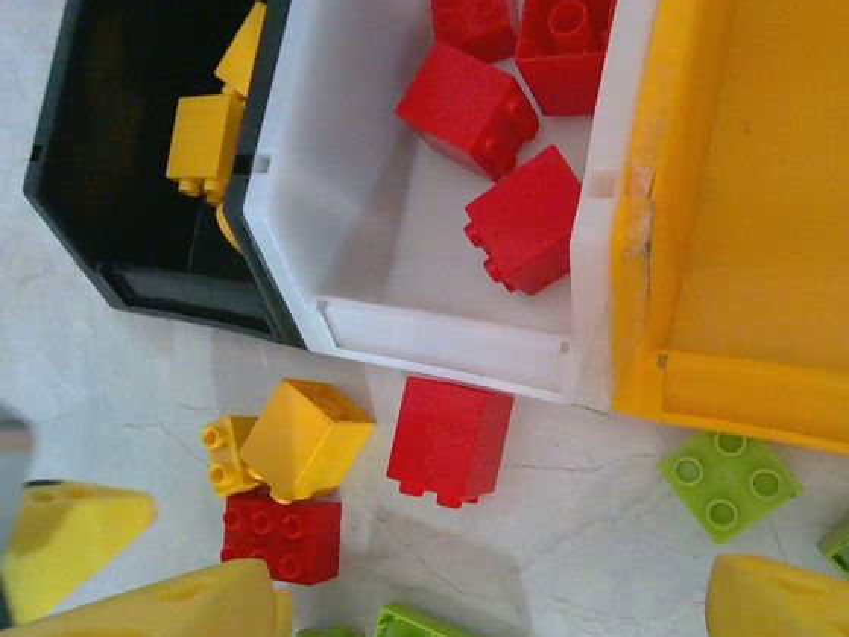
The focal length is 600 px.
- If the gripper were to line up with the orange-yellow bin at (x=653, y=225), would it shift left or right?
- Right.
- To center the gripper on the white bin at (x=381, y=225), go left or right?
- Left.
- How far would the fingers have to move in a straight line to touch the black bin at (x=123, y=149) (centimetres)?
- Around 27.1 cm.
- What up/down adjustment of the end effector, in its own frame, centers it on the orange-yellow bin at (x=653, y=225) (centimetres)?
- Up by 3.9 cm.
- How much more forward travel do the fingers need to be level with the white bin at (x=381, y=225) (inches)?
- Around 7.1 in.
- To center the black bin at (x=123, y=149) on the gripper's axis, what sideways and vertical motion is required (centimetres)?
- Left by 16.3 cm, up by 4.1 cm.
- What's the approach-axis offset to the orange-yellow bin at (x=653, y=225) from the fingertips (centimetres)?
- Around 7.5 cm.
